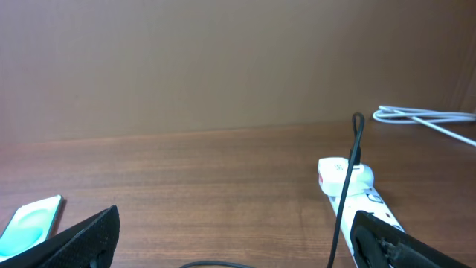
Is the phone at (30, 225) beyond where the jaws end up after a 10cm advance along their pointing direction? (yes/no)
yes
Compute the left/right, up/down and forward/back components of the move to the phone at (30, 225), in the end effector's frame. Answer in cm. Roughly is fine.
left: 32cm, down: 21cm, forward: 20cm
